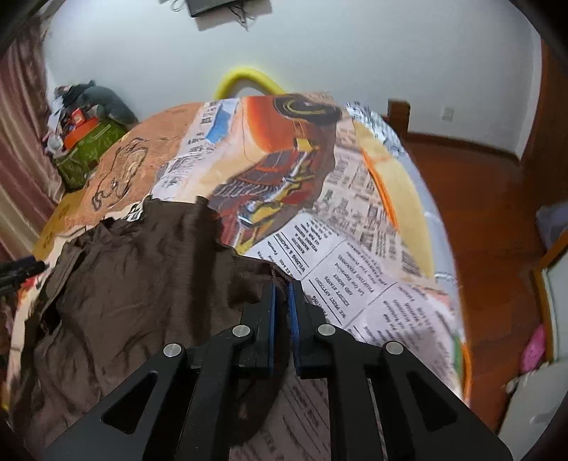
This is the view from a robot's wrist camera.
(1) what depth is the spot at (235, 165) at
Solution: Around 30.4 centimeters
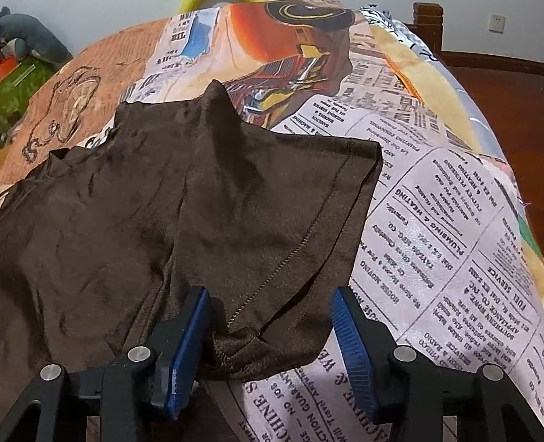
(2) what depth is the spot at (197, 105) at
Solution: Around 19.6 centimeters
